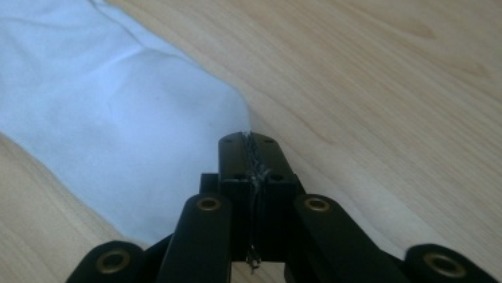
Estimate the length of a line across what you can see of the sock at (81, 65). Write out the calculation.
Physical span ≈ 9.2 cm
Edge pixels: (22, 146), (122, 12)
Span in the image = √((122 − 22)² + (146 − 12)²) = 167 px
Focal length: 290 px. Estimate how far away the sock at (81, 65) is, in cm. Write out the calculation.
Distance = focal length × physical span / span in the image = 290 × 9.2 / 167 = 16.0 cm
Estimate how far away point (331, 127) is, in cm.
15.5
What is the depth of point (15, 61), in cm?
15.4
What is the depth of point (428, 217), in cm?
14.3
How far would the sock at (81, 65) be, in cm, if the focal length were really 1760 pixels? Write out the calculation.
Distance = focal length × physical span / span in the image = 1760 × 9.2 / 167 = 97.0 cm
